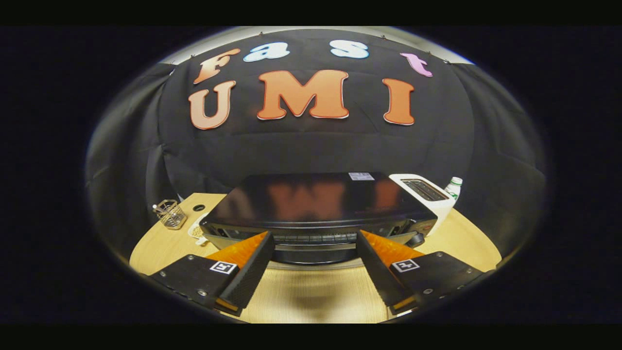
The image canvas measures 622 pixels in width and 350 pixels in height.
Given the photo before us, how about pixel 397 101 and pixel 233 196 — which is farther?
pixel 397 101

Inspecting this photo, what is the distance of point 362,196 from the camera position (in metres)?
0.265

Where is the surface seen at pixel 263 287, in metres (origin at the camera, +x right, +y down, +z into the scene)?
(-0.109, 0.255, 0.248)

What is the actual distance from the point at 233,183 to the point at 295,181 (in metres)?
0.554

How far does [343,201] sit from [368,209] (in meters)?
0.044

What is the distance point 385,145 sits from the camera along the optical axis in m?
0.640

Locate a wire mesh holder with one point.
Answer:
(170, 214)

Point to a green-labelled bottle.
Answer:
(454, 186)

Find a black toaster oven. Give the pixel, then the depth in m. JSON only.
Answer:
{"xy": [316, 199], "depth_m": 0.260}

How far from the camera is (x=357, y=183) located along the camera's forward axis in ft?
1.043

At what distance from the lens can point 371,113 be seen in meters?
0.582

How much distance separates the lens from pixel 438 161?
2.152ft

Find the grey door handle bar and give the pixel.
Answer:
(316, 247)

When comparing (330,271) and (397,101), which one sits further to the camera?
(397,101)

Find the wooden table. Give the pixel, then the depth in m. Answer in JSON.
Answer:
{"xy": [311, 291], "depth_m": 0.244}

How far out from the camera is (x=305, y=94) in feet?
1.805

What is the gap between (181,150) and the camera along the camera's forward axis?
665 mm

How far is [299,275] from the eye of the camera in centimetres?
29.0

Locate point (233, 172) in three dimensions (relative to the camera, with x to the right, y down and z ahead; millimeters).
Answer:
(-407, -52, 712)

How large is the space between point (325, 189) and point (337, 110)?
1.486 feet

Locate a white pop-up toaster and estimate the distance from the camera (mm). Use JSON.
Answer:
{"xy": [427, 195], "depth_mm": 341}

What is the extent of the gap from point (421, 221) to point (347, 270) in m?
0.213

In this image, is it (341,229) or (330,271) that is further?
(330,271)
